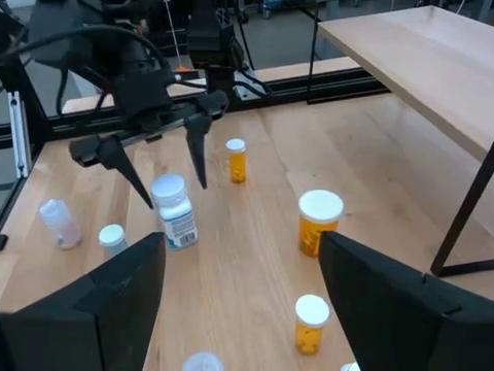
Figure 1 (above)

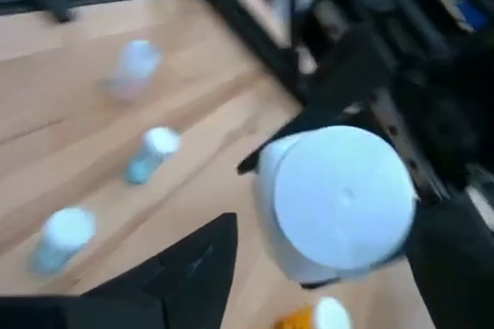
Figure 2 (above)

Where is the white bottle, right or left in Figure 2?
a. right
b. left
b.
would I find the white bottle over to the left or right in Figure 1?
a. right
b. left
b.
